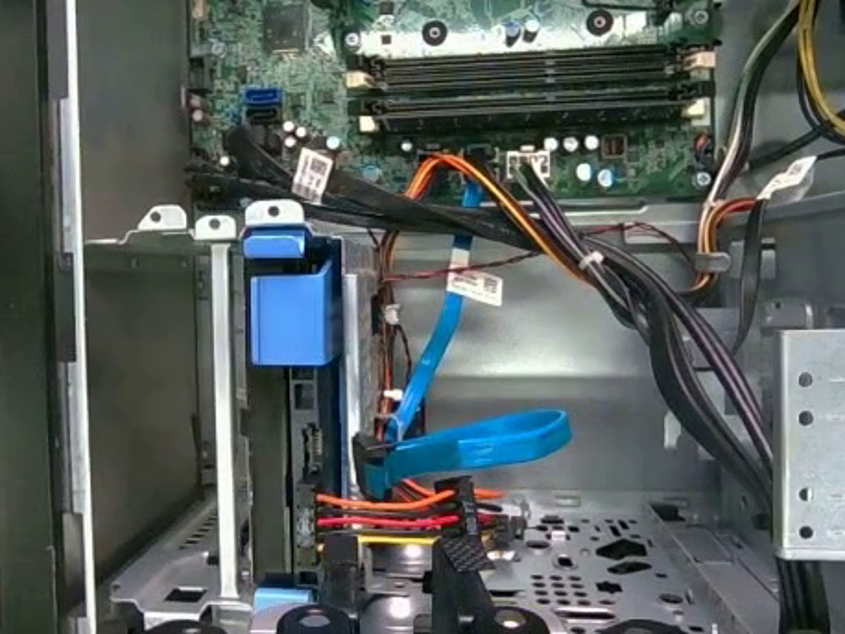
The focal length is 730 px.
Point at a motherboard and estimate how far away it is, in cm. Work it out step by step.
Location: (497, 2)
Opposite edges: (190, 18), (716, 18)
Size in the image = 716 − 190 = 526 px
Actual size ≈ 24.6 cm
Distance from the camera = focal length × actual size ÷ size in the image = 730 × 24.6 ÷ 526 = 34.1 cm
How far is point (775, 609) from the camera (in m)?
0.248
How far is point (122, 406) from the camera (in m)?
0.284
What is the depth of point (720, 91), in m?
0.334
